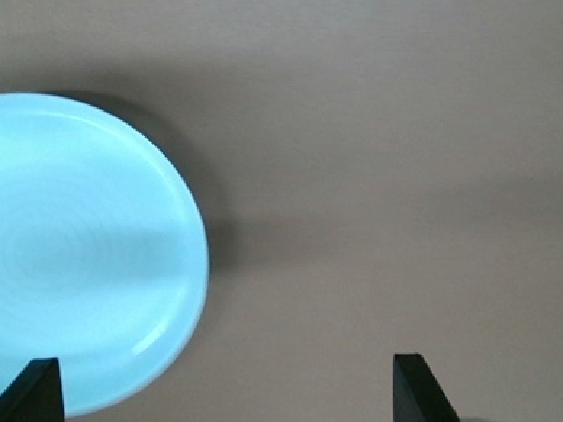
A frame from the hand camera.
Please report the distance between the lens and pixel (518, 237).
Measured from the camera, pixel (518, 237) is 0.35 meters away.
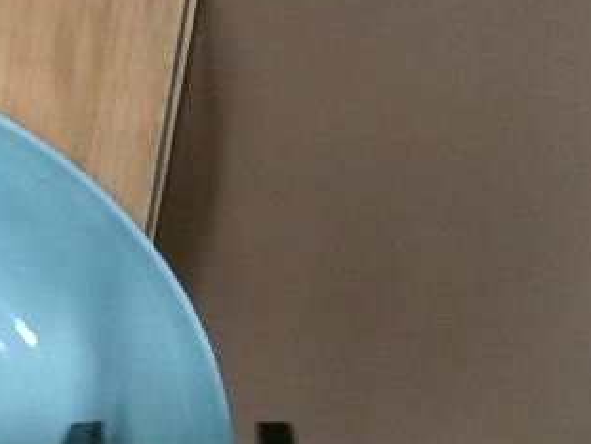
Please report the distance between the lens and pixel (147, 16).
Measured from the camera, pixel (147, 16) is 0.15 meters away.
